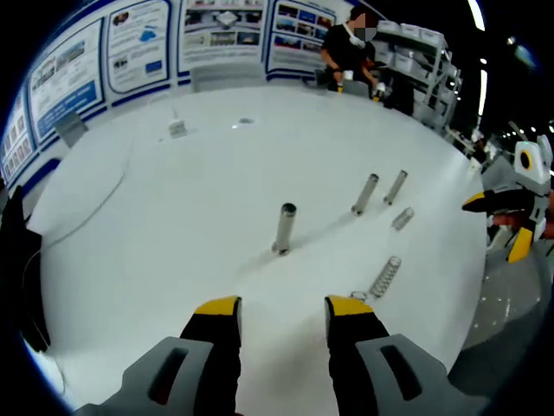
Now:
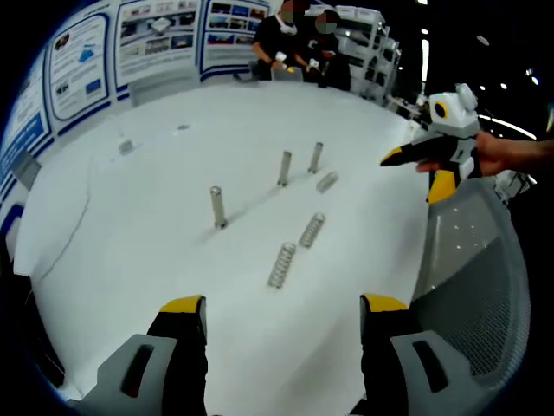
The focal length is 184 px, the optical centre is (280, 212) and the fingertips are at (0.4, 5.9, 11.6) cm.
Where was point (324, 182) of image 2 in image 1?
[401, 218]
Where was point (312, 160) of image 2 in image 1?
[391, 190]
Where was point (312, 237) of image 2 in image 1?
[386, 286]
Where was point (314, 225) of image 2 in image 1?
[389, 271]
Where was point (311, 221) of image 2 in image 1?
[386, 265]
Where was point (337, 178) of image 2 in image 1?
[412, 215]
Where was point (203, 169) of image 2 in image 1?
[266, 174]
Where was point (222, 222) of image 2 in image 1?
[284, 247]
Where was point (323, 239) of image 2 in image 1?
[395, 288]
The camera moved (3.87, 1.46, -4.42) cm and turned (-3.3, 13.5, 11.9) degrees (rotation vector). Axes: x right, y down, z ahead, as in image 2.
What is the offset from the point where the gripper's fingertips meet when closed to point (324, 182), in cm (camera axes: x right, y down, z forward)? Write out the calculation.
In image 1: (401, 218)
Lens distortion: too large to triangulate
Estimated depth ≈ 28.9 cm
Right of the camera ≈ 7.1 cm
Down from the camera ≈ -4.8 cm
Offset = (right, down, depth) − fingertips = (7.1, -4.8, 28.9) − (0.4, 5.9, 11.6) = (6.7, -10.7, 17.3) cm
Would the fingertips close on that exact spot? no
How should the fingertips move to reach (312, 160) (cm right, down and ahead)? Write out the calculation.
In image 1: (391, 190)
Lens distortion: too large to triangulate
Estimated depth ≈ 30.6 cm
Right of the camera ≈ 5.5 cm
Down from the camera ≈ -8.9 cm
Offset = (right, down, depth) − fingertips = (5.5, -8.9, 30.6) − (0.4, 5.9, 11.6) = (5.1, -14.8, 19.0) cm
Would the fingertips close on that exact spot? no
